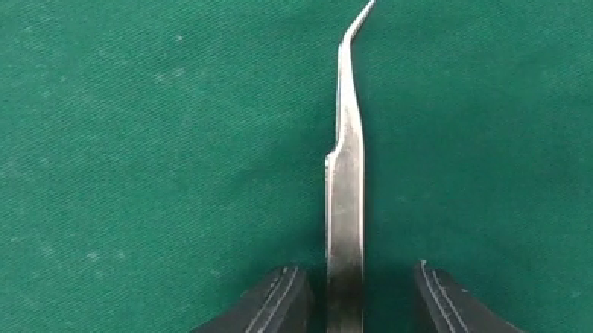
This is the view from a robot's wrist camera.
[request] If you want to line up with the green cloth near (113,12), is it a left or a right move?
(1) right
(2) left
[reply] 2
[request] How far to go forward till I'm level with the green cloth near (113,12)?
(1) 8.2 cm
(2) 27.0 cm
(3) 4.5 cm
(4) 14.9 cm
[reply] 3
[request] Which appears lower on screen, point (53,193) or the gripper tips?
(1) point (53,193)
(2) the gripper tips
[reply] 2
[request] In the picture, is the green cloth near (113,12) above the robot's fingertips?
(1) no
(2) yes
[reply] 2
